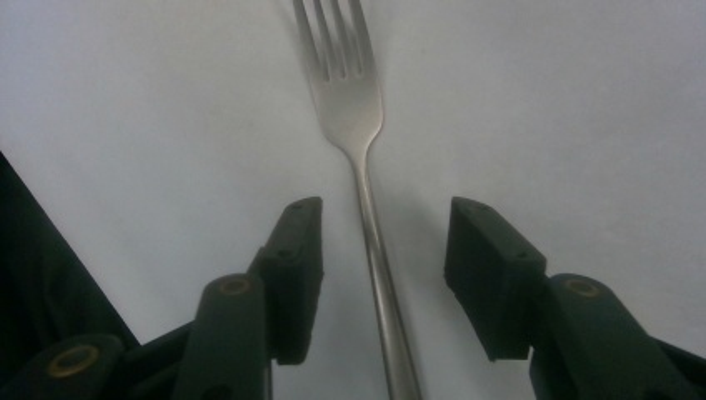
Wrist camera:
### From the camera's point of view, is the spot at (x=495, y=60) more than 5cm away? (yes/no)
yes

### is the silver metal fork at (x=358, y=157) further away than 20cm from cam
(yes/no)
no

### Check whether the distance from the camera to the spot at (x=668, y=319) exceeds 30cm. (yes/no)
no

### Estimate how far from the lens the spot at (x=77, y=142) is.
14.4cm

